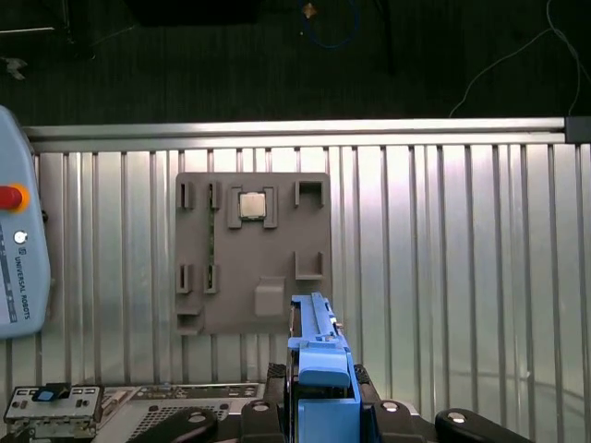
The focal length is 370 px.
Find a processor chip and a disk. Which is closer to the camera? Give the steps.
Processor chip: at (252, 205), depth ≈ 47.8 cm
Disk: at (316, 355), depth ≈ 12.6 cm
Compare the depths: 12.6 < 47.8
Closer: disk
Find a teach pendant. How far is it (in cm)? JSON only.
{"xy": [14, 268], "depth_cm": 45.3}
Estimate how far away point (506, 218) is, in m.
0.51
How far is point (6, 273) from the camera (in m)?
0.45
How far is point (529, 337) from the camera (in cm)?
50.8
